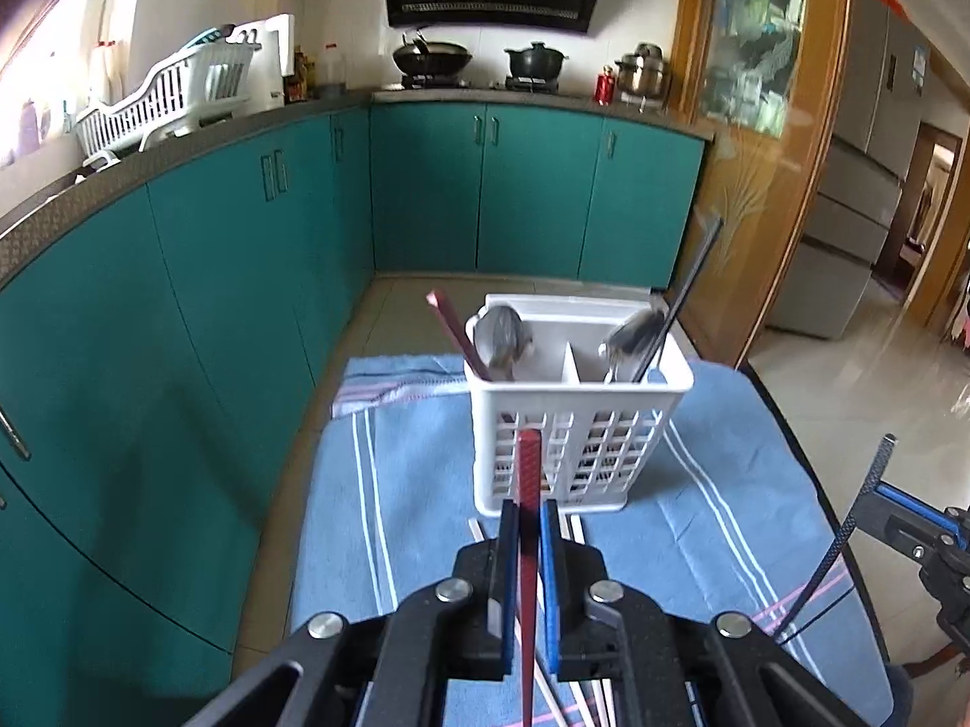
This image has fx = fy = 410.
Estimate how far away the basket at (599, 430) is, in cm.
26.1
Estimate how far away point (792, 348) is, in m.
1.61
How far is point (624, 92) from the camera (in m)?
1.41
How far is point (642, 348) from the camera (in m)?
0.30
